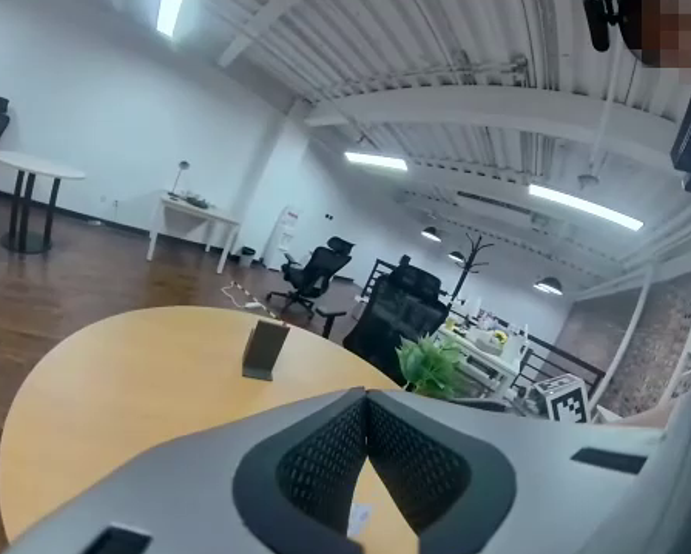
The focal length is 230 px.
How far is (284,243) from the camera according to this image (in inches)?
167.90

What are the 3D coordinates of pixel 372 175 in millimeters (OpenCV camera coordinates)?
(632, -2481, 5318)

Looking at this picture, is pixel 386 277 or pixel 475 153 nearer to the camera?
pixel 386 277

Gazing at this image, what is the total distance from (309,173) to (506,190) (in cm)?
362.6

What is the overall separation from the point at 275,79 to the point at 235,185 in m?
1.873

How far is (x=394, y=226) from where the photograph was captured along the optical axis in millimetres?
5392

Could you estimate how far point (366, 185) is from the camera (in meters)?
5.460

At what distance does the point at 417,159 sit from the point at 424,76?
85.84 inches

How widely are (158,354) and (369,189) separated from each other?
19.225 ft

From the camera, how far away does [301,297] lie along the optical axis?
10.279 feet

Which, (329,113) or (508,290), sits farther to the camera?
(508,290)

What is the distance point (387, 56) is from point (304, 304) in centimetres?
313.3

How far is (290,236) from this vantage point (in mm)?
4299

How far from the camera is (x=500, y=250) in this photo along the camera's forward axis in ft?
14.592

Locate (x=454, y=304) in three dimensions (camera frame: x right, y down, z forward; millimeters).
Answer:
(1158, 306, 2320)

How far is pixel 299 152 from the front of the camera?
3782mm

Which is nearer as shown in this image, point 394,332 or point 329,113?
point 394,332

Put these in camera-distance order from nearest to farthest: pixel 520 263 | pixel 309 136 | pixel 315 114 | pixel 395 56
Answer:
pixel 395 56
pixel 315 114
pixel 309 136
pixel 520 263

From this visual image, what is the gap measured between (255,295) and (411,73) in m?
3.179

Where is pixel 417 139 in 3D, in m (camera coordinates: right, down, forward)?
(1.148, -2.256, 3.337)

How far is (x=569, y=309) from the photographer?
371.0 cm

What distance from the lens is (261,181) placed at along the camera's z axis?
3565 mm

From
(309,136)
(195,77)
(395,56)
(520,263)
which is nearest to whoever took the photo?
(395,56)
